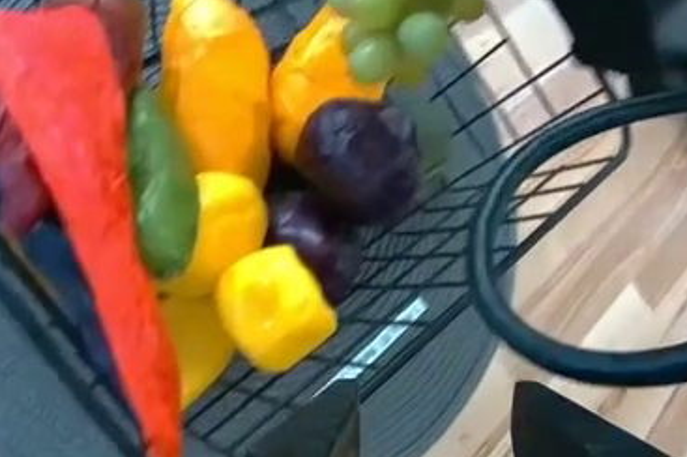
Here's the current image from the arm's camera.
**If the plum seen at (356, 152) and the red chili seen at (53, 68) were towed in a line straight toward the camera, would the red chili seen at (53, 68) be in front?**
Yes

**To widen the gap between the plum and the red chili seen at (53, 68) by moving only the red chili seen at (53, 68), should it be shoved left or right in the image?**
Left

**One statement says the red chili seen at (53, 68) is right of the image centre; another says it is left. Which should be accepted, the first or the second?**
The second

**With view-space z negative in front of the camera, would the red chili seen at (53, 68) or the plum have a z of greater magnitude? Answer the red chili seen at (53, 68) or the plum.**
The plum

